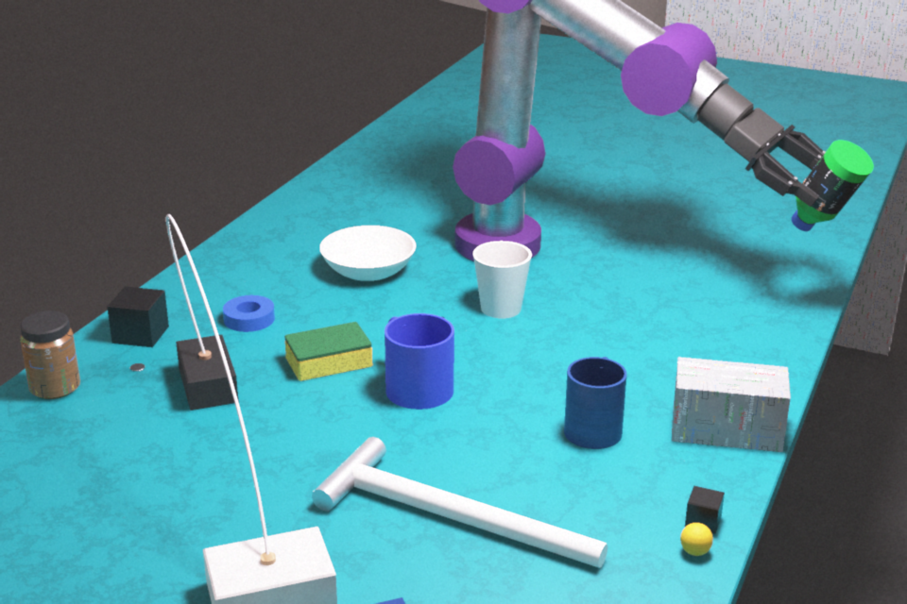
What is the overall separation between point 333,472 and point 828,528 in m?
1.34

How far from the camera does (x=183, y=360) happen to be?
157.8 centimetres

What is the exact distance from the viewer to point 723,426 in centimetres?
148.1

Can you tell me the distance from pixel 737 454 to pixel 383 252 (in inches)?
25.56

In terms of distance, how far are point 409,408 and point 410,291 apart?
0.981ft

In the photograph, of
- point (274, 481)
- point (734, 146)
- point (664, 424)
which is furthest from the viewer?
point (734, 146)

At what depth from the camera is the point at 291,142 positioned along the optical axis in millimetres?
4129

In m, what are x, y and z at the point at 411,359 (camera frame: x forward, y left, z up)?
(1.527, 0.049, -0.067)

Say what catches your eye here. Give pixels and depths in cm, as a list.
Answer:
- box [730,404]: 146.6 cm
- sponge [328,351]: 161.0 cm

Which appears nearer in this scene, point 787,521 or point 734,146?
point 734,146

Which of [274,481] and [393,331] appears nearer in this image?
[274,481]

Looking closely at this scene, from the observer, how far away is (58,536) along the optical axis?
134.8cm

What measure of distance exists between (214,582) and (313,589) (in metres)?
0.09

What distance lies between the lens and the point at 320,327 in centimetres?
173.2

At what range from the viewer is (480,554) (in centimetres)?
132.5

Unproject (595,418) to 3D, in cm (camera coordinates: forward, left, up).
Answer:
(146.9, -15.9, -13.1)

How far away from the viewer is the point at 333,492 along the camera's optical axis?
137.9 cm

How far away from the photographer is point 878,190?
2.14 m
